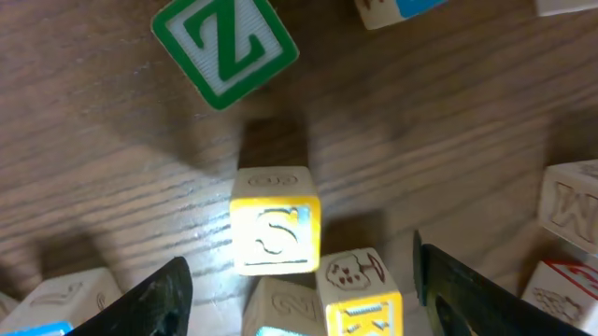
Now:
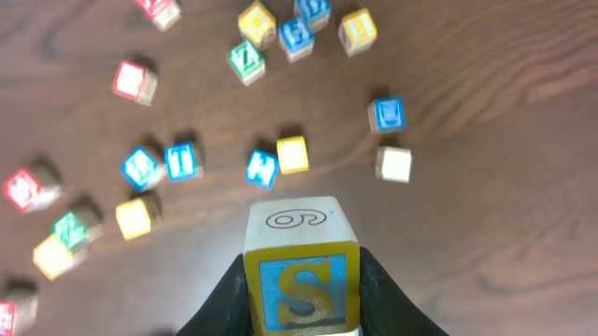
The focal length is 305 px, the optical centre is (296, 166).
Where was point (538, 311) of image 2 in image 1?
out of view
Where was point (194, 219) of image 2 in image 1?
out of view
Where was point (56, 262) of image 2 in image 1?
out of view
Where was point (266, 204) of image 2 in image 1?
moved
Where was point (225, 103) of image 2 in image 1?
[164, 154]
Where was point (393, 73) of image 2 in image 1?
out of view
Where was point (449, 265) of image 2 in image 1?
out of view
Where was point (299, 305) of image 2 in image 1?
moved
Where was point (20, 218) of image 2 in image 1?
out of view
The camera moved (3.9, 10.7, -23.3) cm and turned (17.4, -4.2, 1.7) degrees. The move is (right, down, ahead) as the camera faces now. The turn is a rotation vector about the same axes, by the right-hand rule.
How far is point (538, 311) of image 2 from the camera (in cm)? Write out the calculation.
Match in image 1: out of view, so can't triangulate
Depth ~ 37.1 cm
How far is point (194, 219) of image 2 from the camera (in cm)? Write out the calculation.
Match in image 1: out of view, so can't triangulate
Depth ~ 35.3 cm
